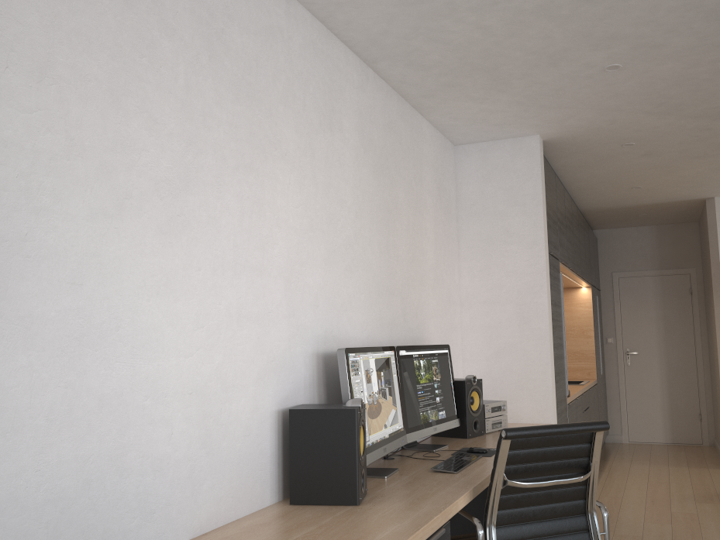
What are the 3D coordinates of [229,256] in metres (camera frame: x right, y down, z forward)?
(-0.43, -0.05, 2.26)

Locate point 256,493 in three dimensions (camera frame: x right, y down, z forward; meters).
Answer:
(-0.35, 0.75, 2.32)

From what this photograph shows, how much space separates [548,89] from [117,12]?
2651mm

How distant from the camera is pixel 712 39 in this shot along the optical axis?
3.23 m

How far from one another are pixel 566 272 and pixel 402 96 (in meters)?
2.73

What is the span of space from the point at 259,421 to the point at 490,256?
109 inches

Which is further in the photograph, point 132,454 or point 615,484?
point 615,484

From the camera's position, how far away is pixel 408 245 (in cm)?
389

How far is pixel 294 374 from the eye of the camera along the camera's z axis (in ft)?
8.56

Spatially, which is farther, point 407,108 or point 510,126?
point 510,126

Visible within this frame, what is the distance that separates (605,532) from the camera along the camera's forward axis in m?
2.63

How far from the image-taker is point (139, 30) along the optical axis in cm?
192

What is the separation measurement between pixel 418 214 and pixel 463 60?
99cm

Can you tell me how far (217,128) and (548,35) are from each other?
1.74 meters

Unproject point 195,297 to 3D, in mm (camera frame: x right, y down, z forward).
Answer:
(-495, 82, 2083)

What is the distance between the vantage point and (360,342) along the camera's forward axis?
3190mm

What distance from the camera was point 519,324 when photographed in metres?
4.63

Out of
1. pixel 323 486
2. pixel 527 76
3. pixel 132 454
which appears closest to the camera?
pixel 132 454

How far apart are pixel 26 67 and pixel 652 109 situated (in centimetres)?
372

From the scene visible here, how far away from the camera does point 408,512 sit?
224 centimetres

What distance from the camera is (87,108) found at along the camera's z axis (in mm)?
1729

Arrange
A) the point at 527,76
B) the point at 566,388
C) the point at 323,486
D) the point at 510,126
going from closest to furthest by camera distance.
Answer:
the point at 323,486 → the point at 527,76 → the point at 510,126 → the point at 566,388

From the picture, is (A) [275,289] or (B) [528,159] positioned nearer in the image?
(A) [275,289]
